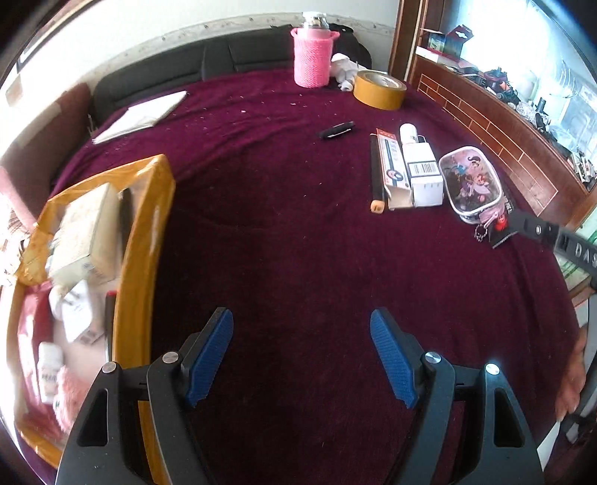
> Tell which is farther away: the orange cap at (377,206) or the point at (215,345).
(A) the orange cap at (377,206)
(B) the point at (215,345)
(A)
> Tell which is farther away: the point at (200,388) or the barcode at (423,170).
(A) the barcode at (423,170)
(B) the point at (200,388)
(A)
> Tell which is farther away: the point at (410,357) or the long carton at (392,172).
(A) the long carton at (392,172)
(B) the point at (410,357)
(A)
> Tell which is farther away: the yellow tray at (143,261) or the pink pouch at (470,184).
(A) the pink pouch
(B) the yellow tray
(A)
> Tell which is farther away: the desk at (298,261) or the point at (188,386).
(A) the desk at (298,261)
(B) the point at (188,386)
(A)
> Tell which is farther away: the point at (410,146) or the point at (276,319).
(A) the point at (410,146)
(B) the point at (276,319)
(A)
